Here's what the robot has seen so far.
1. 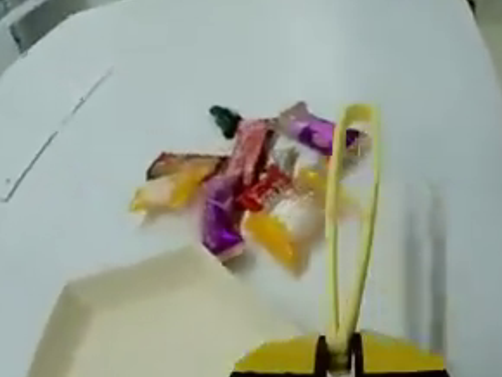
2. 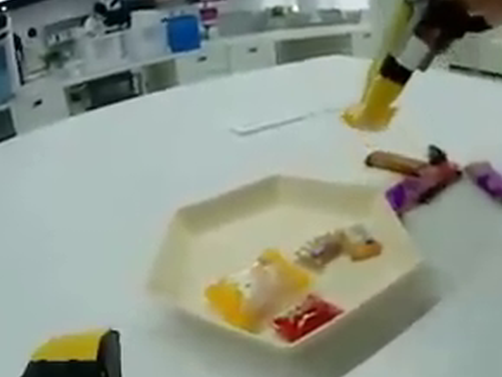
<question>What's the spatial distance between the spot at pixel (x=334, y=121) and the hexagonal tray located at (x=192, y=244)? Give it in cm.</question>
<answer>Straight line: 40.4 cm.</answer>
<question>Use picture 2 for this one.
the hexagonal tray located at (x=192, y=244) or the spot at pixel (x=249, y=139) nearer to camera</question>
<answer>I'd say the hexagonal tray located at (x=192, y=244).</answer>
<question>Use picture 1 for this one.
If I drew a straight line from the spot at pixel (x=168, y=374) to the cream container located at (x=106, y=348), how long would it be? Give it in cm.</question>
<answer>Close to 5.7 cm.</answer>
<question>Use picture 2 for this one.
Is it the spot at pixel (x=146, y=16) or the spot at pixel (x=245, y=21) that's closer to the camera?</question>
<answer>It's the spot at pixel (x=146, y=16).</answer>
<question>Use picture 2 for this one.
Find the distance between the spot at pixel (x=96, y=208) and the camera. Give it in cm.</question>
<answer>It's about 46.0 cm away.</answer>
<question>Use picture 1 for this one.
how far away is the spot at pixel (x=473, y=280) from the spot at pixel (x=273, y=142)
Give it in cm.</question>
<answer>roughly 20.9 cm</answer>
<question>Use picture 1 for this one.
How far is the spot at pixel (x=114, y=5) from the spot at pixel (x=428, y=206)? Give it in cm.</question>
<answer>106.8 cm</answer>
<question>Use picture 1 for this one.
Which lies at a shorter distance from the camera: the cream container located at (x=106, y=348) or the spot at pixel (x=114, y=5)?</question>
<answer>The cream container located at (x=106, y=348), by the look of it.</answer>
